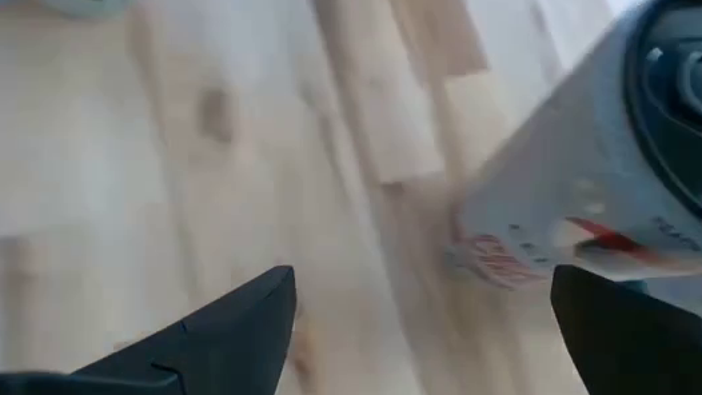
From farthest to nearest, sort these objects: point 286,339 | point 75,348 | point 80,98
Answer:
point 80,98
point 75,348
point 286,339

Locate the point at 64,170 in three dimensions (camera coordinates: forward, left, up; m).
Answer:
(0.228, 0.142, 0.013)

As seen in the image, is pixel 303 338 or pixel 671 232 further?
pixel 303 338

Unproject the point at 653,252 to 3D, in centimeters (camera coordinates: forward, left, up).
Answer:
(8.2, -6.1, -1.1)

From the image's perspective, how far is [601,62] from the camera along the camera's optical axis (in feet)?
0.255

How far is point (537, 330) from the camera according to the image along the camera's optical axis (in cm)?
20.8

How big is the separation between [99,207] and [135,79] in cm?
7.0

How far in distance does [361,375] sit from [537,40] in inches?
8.29

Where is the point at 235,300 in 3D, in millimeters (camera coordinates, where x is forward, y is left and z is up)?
(83, 22, -20)

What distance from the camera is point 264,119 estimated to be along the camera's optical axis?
235mm

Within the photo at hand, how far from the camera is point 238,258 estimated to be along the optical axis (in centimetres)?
21.7

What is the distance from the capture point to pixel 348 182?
0.227 meters

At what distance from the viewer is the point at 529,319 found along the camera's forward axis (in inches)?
8.24

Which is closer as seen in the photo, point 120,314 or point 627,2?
point 120,314

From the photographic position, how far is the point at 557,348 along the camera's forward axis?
0.206 metres

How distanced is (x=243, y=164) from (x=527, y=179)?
0.515 ft

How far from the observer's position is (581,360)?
0.088 meters

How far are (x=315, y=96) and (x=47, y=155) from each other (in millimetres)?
137

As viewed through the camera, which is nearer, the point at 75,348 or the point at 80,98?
the point at 75,348

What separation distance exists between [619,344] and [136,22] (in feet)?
0.886

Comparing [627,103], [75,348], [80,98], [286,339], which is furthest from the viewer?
[80,98]

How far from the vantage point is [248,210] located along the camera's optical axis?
22.3 centimetres

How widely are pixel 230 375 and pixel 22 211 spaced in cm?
20.6
